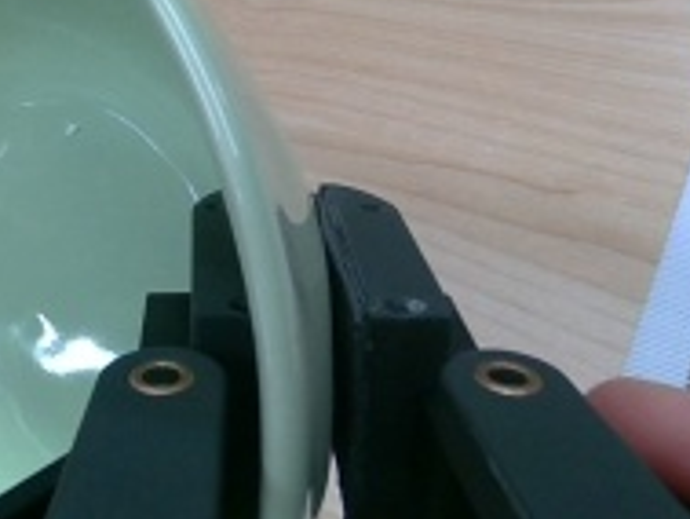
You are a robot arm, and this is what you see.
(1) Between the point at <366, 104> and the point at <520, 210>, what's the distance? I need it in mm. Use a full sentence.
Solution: The point at <366, 104> and the point at <520, 210> are 67 millimetres apart.
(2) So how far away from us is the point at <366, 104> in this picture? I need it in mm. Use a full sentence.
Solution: The estimated depth of the point at <366, 104> from the camera is 279 millimetres.
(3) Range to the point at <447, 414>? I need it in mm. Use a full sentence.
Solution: In this image, the depth of the point at <447, 414> is roughly 73 millimetres.
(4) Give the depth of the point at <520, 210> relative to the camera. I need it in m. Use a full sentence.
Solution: From where the picture was taken, the point at <520, 210> is about 0.249 metres away.
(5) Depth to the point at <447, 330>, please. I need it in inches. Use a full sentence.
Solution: The camera sees the point at <447, 330> at a depth of 3.0 inches.
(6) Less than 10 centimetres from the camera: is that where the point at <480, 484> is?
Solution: Yep
